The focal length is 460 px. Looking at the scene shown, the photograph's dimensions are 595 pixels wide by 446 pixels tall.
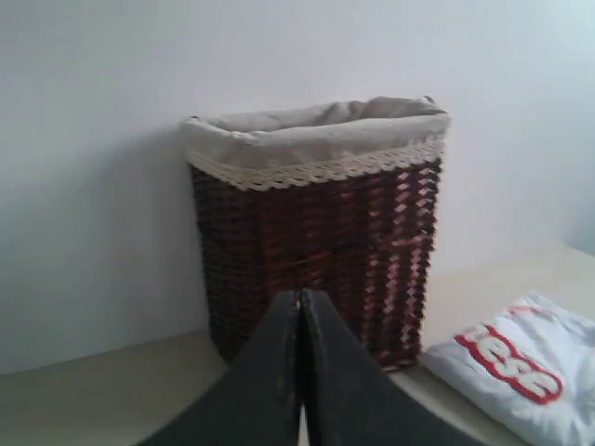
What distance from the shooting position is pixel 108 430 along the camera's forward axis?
0.574 m

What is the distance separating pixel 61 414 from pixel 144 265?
22.6cm

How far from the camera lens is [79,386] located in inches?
25.85

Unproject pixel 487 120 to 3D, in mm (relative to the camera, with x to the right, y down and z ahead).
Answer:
(391, -168, 939)

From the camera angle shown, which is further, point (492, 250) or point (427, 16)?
point (492, 250)

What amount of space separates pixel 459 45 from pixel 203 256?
603 millimetres

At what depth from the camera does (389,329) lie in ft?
2.138

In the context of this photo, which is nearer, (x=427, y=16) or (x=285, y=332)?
(x=285, y=332)

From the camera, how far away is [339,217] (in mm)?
553

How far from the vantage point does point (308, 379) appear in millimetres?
97

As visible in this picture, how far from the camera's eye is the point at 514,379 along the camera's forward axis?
1.929ft

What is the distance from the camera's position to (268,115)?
0.721 m

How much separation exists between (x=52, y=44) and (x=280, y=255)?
1.301ft

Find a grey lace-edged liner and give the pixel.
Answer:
[317, 138]

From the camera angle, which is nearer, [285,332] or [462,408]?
[285,332]

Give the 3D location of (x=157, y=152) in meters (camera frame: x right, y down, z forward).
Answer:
(-0.205, -0.074, 0.678)

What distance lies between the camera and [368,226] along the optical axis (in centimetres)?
57.6

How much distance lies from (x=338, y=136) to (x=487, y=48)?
53.5 cm
